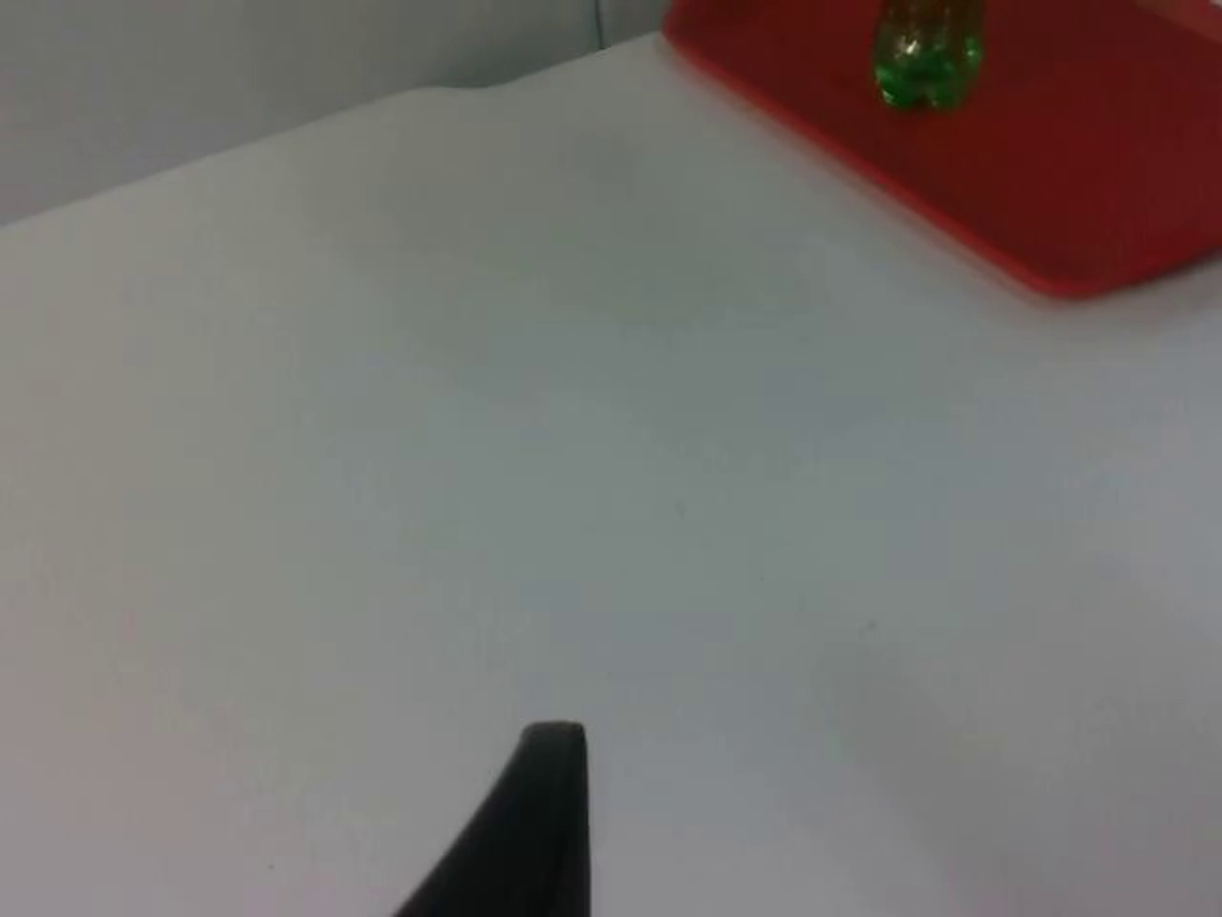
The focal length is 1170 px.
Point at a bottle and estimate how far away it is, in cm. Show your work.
Position in the image: (930, 54)
Endpoints: (871, 55), (982, 55)
Apparent span = 982 - 871 = 111 px
True span ~ 6.0 cm
Distance = focal length * true span / apparent span = 1170 * 6.0 / 111 = 63.2 cm
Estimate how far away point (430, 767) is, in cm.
43.3
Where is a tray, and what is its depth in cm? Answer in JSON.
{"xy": [1070, 172], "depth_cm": 62.5}
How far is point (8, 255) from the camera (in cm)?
66.5
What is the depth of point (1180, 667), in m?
0.434
